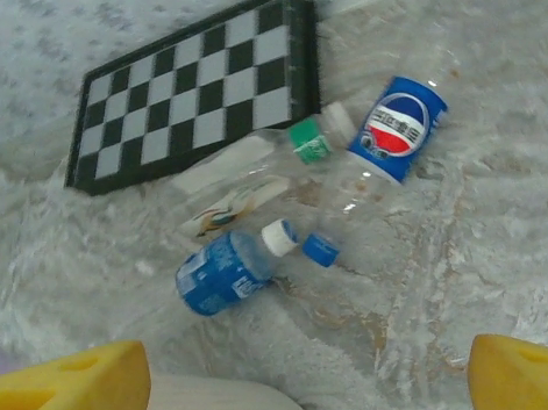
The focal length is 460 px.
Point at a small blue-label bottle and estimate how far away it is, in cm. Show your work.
Location: (222, 272)
Endpoints: (182, 297), (293, 230)
Apparent size = √((293 − 182)² + (297 − 230)²) = 130 px
Real size ≈ 11.8 cm
Distance from the camera = focal length × real size ÷ apparent size = 460 × 11.8 ÷ 130 = 41.8 cm
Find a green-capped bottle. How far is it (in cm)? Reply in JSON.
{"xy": [243, 177], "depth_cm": 43.7}
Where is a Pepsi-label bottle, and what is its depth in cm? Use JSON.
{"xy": [395, 129], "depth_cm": 37.0}
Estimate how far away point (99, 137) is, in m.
0.593
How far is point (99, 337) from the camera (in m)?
0.534
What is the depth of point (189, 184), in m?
0.441
